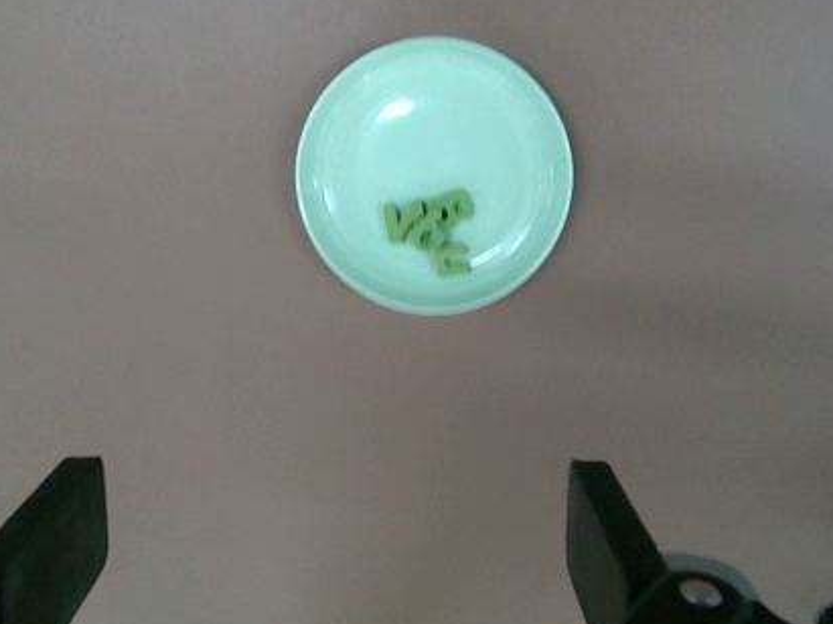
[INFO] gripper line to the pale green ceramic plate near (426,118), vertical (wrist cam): Up by 9.2 centimeters
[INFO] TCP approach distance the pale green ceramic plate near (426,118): 42.8 centimeters
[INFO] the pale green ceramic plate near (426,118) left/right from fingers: Right by 4.0 centimeters
